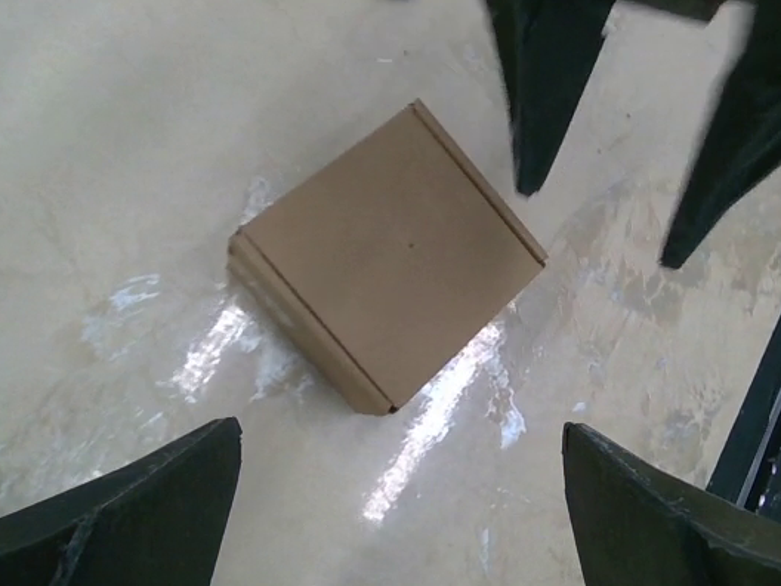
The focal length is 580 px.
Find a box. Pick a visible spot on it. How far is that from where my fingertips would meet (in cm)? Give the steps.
Where the fingertips would meet: at (399, 434), depth: about 14.8 cm
Box: at (394, 253), depth: about 25.9 cm
Forward = object depth - fingertip depth = 25.9 - 14.8 = 11.1 cm
Right of the fingertips: about -0.8 cm
Down from the fingertips: about -6.3 cm
Distance = sqrt(forward^2 + right^2 + down^2) = sqrt(11.1^2 + (-0.8)^2 + (-6.3)^2) = 12.8 cm
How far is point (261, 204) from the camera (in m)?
0.303
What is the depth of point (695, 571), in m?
0.076
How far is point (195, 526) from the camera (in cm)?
11.9
